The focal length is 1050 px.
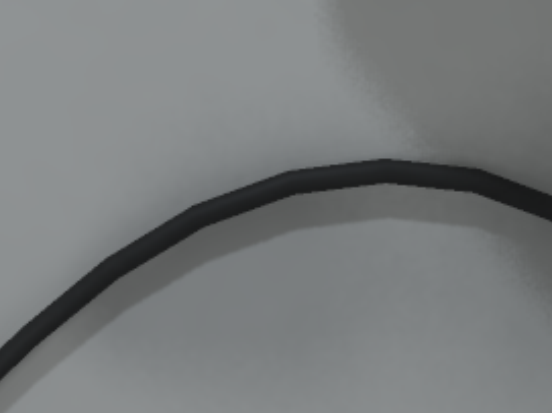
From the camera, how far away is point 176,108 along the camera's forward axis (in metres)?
0.179

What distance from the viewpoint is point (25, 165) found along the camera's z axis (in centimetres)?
17.9

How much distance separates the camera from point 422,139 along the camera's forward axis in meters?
0.187

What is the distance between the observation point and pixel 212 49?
0.580ft

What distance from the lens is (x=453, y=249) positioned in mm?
194

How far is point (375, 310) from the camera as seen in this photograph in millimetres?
196

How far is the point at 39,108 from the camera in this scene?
6.95 inches

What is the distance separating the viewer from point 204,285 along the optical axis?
0.626 ft
